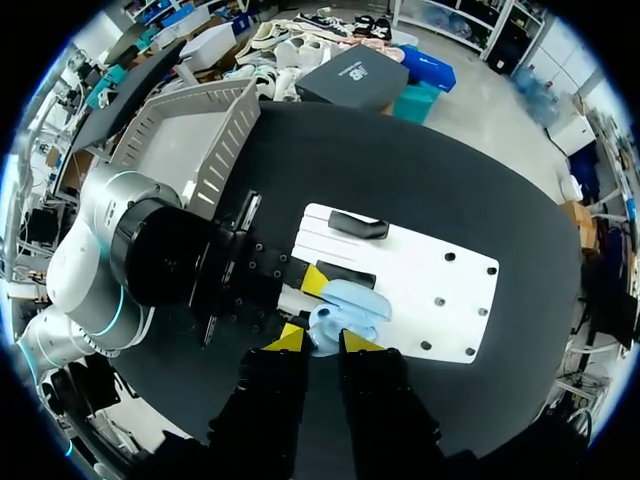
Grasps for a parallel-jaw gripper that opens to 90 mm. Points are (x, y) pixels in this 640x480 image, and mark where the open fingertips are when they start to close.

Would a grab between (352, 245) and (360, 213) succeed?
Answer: Yes

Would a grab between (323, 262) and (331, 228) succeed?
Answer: No

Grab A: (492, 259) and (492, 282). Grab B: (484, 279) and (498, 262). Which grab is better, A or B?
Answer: A

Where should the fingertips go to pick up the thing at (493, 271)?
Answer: [[491, 259], [492, 282]]

